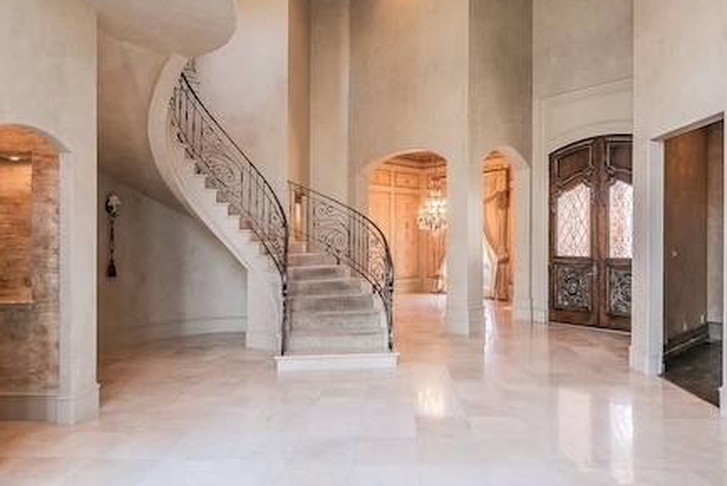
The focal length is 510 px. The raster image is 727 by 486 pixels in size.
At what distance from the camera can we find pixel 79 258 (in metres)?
4.01

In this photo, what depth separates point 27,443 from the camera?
11.7ft

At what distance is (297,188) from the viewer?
808 centimetres

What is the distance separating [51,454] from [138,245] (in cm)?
435

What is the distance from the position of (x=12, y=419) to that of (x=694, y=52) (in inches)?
262

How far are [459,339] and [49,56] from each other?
6.02m

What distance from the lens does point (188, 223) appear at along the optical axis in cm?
789

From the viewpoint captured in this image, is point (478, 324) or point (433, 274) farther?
point (433, 274)

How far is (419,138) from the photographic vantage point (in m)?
8.36

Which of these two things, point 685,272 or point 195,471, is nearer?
point 195,471

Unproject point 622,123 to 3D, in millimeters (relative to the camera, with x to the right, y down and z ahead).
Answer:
(3891, -1823, 7934)

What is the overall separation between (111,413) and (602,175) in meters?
7.52

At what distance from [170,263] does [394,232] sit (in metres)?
7.01

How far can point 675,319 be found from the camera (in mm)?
6998

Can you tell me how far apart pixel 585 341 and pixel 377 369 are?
339cm

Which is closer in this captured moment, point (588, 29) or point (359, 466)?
point (359, 466)

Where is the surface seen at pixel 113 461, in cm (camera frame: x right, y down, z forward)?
(-166, 144, 332)

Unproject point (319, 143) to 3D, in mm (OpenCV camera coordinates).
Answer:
(-843, -1853, 9372)

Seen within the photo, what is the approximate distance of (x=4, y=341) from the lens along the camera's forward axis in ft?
13.1

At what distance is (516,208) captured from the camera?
9246 millimetres

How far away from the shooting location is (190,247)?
791 cm

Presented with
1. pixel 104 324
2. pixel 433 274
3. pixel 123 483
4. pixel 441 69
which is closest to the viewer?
pixel 123 483

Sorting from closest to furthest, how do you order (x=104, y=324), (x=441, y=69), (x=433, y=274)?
(x=104, y=324), (x=441, y=69), (x=433, y=274)
